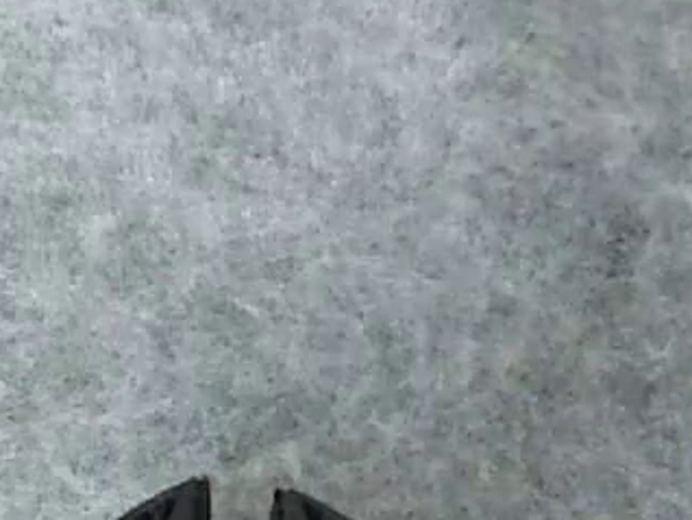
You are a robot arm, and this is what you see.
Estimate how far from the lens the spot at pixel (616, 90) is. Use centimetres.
about 15.9 centimetres
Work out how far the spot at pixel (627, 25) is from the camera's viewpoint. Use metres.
about 0.161 metres
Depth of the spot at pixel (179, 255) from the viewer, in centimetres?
about 15.2 centimetres
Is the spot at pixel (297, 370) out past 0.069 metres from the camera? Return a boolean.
true
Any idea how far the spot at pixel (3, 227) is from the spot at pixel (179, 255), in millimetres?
about 28 millimetres
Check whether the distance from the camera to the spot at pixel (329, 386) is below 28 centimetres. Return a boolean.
true
